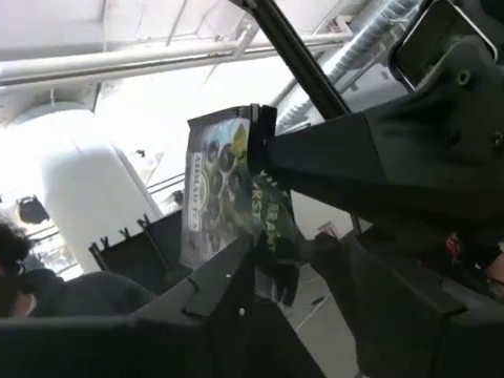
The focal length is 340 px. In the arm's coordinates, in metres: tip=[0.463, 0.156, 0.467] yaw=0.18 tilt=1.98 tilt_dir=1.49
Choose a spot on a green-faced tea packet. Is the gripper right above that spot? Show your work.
Green-faced tea packet: at (222, 189)
Spot straight below the gripper: (306, 249)
Error right in the picture ≈ -0.014 m
Error up in the picture ≈ 0.009 m
Picture right, in the arm's axes = (cos(yaw), sin(yaw)) = (cos(0.18), sin(0.18)) = (0.984, 0.179)
Picture up, in the arm's axes = (-sin(yaw), cos(yaw)) = (-0.179, 0.984)
Move = error right · picture right + error up · picture up = -0.014 · (0.984, 0.179) + 0.009 · (-0.179, 0.984) = (-0.015, 0.006) m
Goal = tip + move = (0.463, 0.156) + (-0.015, 0.006) = (0.448, 0.162) m
Length of the move = √((-0.015)² + 0.006²) = 0.016 m
Lined up (within 0.02 m)? 0.016 < 0.02, so yes
